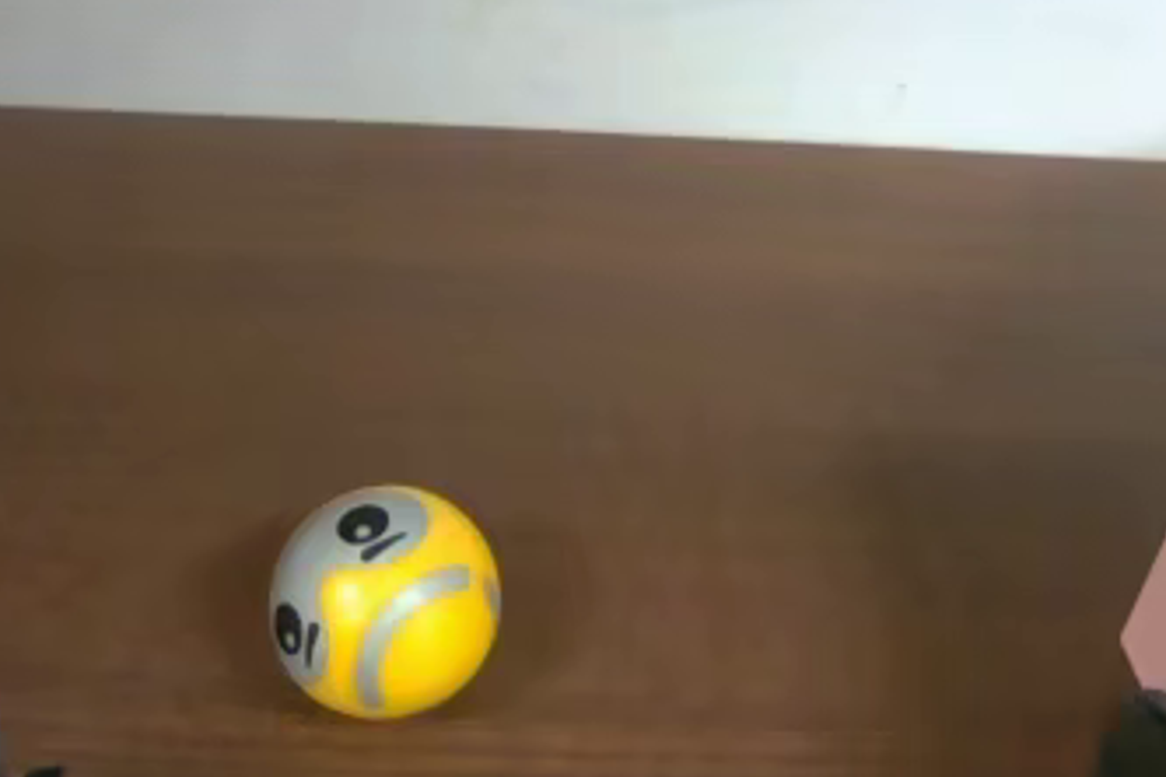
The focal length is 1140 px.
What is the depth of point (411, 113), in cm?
62.2
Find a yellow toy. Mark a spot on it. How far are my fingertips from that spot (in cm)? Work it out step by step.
Where the fingertips would meet: pixel (555, 758), depth ≈ 9.5 cm
Yellow toy: pixel (386, 579), depth ≈ 27.4 cm
Ahead = object depth - fingertip depth = 27.4 - 9.5 = 17.9 cm
Right of the fingertips ≈ -4.2 cm
Down from the fingertips ≈ 2.0 cm
Distance = √(ahead² + right² + down²) = √(17.9² + (-4.2)² + 2.0²) = 18.5 cm
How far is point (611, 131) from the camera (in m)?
0.621
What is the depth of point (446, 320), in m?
0.458
